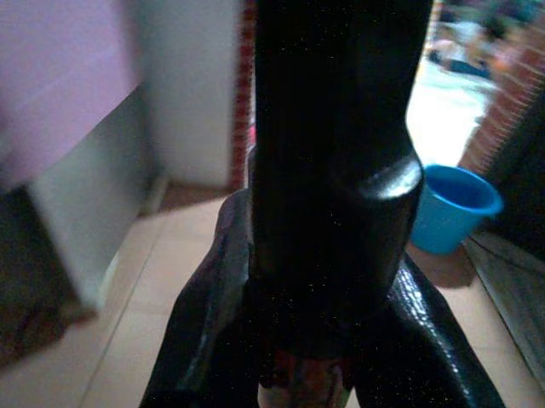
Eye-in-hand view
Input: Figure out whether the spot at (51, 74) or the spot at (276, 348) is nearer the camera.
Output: the spot at (276, 348)
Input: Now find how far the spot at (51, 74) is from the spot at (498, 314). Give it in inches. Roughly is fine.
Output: 51 inches
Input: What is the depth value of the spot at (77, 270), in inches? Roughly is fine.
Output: 32 inches
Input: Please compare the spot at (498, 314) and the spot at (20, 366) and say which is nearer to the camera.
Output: the spot at (20, 366)
